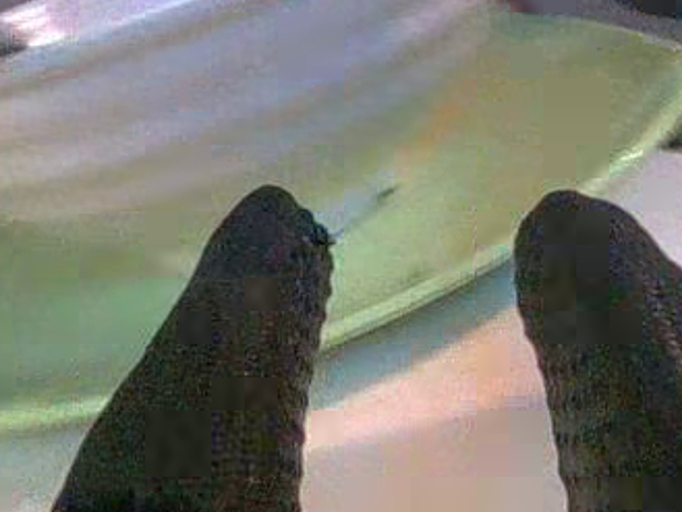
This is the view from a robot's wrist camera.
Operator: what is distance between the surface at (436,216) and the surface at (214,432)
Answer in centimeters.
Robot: 11.1
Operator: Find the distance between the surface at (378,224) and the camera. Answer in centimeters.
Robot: 17.8
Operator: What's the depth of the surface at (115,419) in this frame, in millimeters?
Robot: 70
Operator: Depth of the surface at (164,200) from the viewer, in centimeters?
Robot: 15.2
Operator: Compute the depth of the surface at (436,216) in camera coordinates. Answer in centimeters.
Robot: 17.2
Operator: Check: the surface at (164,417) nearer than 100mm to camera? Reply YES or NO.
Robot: YES.
